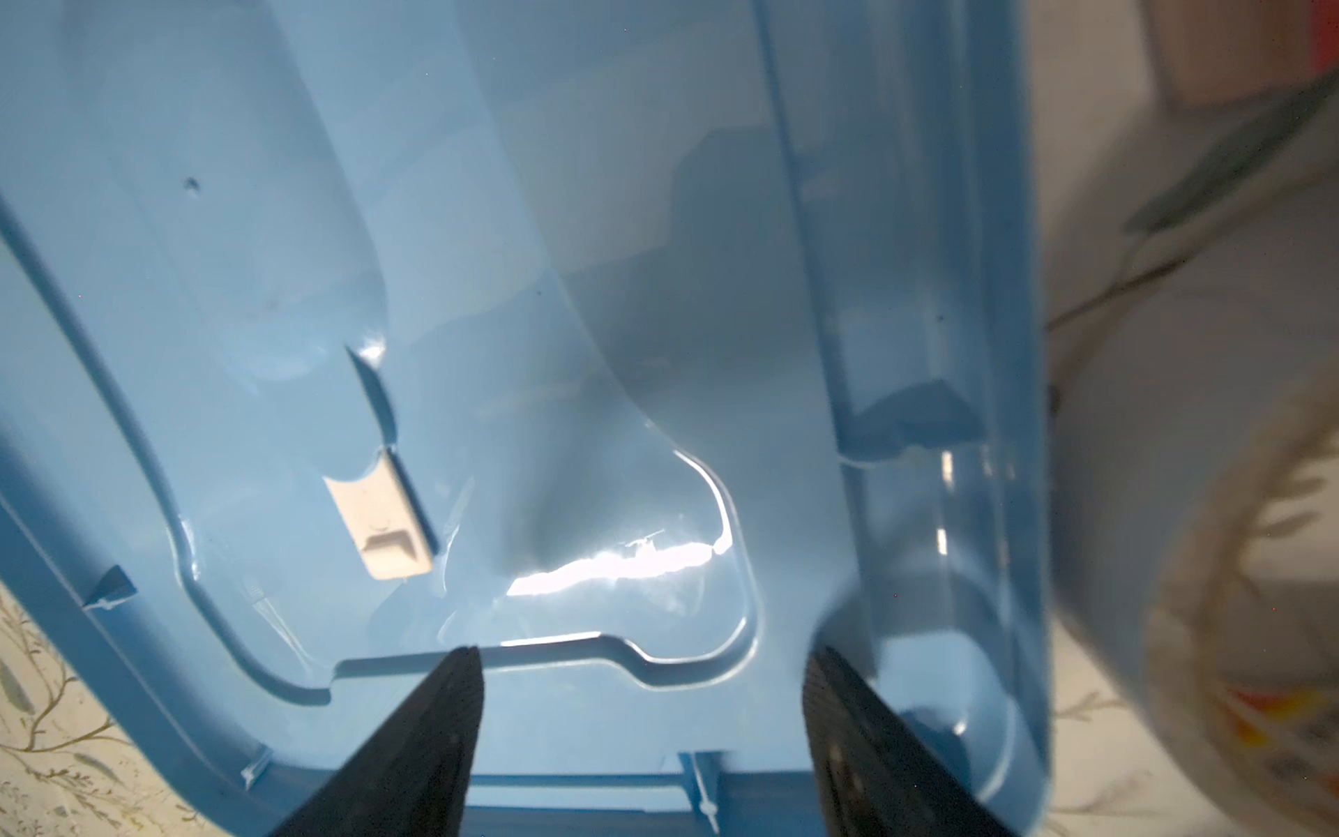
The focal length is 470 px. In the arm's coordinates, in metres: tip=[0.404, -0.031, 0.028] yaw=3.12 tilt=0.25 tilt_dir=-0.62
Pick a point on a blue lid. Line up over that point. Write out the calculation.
Blue lid: pixel (607, 266)
Where the gripper would land: (650, 628)
Gap right in the picture ~ -0.007 m
Gap up in the picture ~ 0.074 m
Picture right, in the arm's axes = (cos(yaw), sin(yaw)) = (cos(3.12), sin(3.12)) = (-1.000, 0.022)
Picture up, in the arm's axes = (-sin(yaw), cos(yaw)) = (-0.022, -1.000)
Move = gap right * picture right + gap up * picture up = -0.007 * (-1.000, 0.022) + 0.074 * (-0.022, -1.000) = (0.005, -0.074) m
Target = tip + move = (0.404, -0.031) + (0.005, -0.074) = (0.409, -0.105) m
Distance to move = sqrt(0.005**2 + (-0.074)**2) = 0.074 m
Already lined up (within 0.02 m)? 0.074 >= 0.02, so no
